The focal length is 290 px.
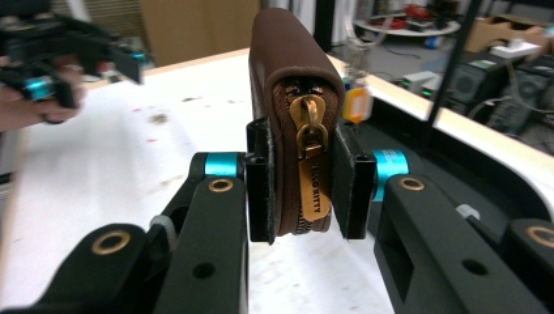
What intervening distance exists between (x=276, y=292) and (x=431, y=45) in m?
2.945

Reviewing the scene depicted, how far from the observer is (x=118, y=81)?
526 mm

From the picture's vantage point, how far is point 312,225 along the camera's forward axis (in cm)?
11.4

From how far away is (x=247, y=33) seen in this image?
195.0 cm

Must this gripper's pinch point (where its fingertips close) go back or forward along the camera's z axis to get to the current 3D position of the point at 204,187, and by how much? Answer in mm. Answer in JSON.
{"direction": "back", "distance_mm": 40}

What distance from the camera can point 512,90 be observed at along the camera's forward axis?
4.388 feet

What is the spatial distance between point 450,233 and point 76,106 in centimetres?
27.1

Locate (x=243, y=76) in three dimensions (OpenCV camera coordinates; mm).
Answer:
(-62, -150, 533)

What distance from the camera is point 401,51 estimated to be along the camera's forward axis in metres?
2.485

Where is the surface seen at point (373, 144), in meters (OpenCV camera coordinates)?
(0.121, -0.015, 0.357)

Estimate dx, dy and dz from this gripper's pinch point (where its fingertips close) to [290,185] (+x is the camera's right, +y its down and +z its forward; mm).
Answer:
(-4, 4, -8)

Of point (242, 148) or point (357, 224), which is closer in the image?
point (357, 224)

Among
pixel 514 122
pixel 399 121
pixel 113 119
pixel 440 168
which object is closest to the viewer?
pixel 440 168

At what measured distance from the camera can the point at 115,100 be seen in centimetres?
46.8

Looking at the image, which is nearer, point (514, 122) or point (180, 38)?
point (514, 122)

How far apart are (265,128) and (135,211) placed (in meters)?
0.237

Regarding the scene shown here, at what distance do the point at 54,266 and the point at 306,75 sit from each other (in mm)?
269

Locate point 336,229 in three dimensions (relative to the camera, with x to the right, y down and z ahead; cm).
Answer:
(5.5, 6.7, 26.0)

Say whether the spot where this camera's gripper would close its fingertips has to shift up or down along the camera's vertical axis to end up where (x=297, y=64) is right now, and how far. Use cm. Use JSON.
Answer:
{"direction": "up", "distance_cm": 3.8}

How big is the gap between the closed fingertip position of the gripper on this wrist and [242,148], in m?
0.252

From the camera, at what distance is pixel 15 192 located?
1.003ft

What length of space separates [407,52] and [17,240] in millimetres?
2775

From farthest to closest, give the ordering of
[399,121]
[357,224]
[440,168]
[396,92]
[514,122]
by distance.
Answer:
[514,122], [396,92], [399,121], [440,168], [357,224]

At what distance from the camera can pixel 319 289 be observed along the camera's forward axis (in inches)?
8.53

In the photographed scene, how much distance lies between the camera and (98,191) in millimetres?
304

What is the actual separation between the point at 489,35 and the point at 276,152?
239.7 cm

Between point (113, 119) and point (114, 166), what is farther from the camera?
point (113, 119)
